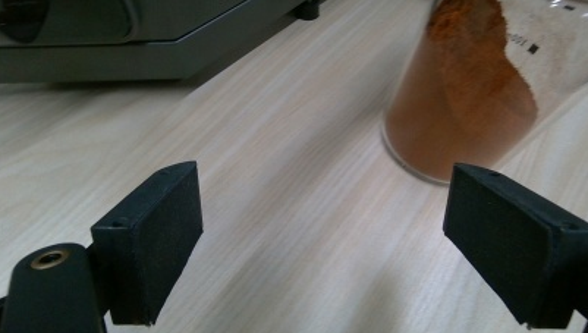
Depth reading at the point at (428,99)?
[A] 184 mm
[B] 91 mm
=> B
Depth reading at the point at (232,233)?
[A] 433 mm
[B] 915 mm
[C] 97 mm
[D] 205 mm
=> C
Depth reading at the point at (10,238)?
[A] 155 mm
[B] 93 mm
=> B
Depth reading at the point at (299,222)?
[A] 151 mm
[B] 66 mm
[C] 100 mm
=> C
